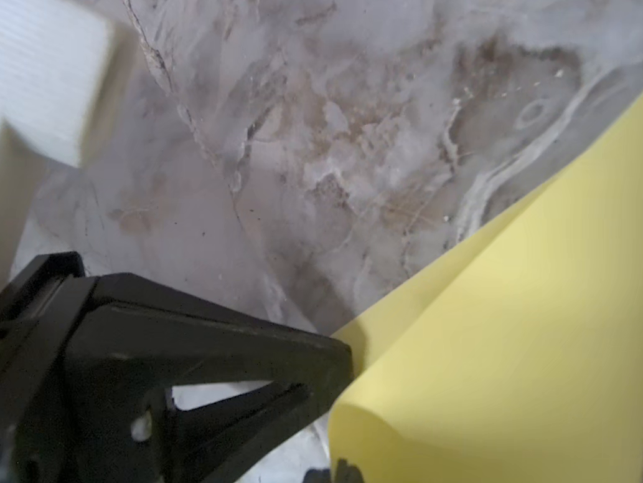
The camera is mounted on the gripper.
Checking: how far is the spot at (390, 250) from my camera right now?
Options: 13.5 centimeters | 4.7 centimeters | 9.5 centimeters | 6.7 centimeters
13.5 centimeters
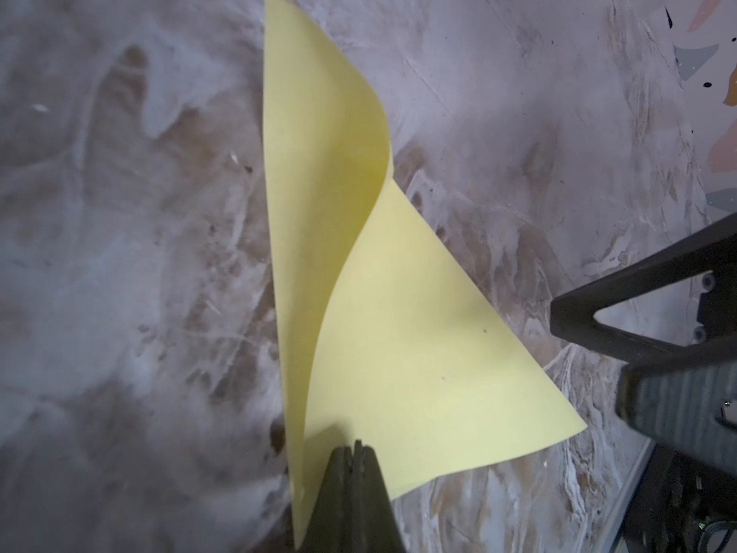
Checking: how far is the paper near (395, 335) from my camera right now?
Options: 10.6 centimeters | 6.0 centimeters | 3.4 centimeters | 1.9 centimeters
10.6 centimeters
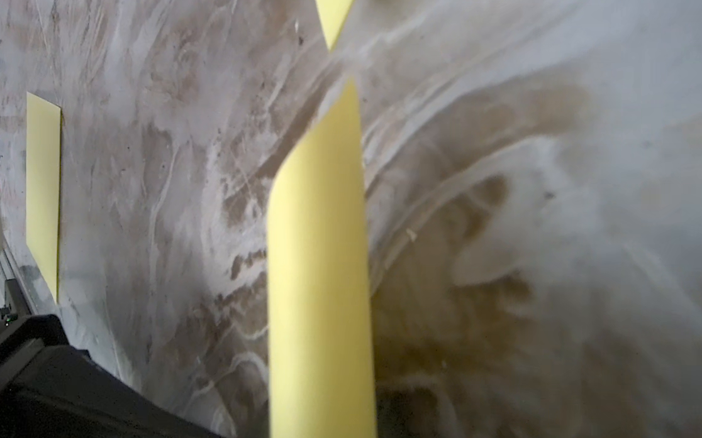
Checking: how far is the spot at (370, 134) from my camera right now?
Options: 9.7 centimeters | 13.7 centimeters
9.7 centimeters
